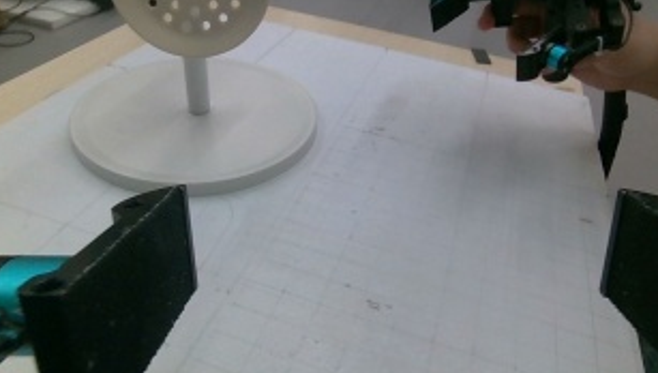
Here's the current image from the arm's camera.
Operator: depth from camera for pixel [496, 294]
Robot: 30.0 cm or so.
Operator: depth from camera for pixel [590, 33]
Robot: 32.1 cm or so.
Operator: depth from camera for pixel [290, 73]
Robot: 51.1 cm or so.
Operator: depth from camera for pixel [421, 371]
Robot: 25.5 cm or so.
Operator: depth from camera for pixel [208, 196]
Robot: 35.1 cm or so.
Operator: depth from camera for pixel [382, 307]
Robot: 28.6 cm or so.
